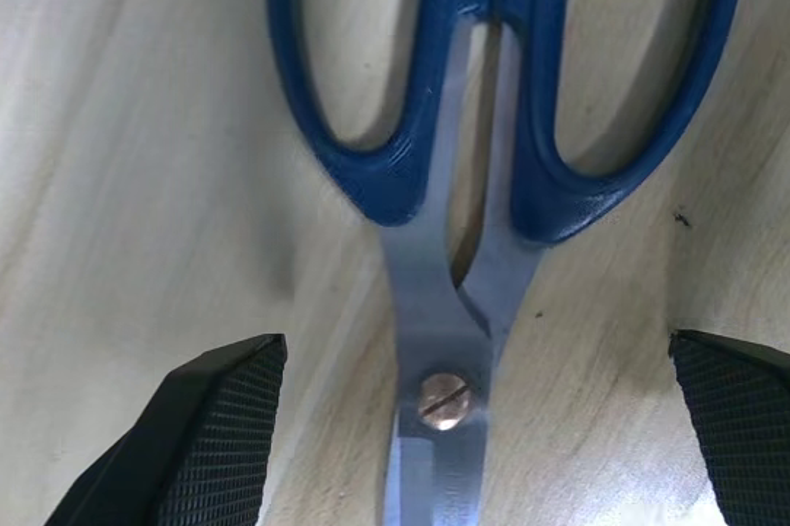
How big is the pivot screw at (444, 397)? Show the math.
Actual size: about 1.1 cm
Opposite edges: (444, 373), (444, 430)
Size in the image = 430 - 373 = 57 px
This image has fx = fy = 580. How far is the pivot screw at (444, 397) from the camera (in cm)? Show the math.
Distance from the camera = focal length * actual size / size in the image = 580 * 1.1 / 57 = 11.2 cm
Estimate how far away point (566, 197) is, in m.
0.095
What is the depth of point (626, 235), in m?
0.105
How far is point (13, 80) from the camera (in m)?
0.115
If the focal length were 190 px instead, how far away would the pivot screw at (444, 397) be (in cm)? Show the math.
Distance from the camera = focal length * actual size / size in the image = 190 * 1.1 / 57 = 3.7 cm
